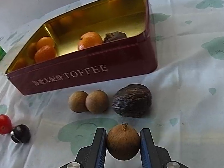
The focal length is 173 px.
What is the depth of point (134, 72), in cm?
19.9
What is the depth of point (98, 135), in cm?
10.5
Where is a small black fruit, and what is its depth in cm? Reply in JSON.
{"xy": [20, 133], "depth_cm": 18.1}
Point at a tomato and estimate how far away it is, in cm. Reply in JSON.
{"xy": [2, 124], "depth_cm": 20.3}
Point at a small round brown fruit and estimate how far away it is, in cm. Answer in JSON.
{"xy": [123, 142], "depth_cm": 10.5}
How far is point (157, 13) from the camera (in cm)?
29.4
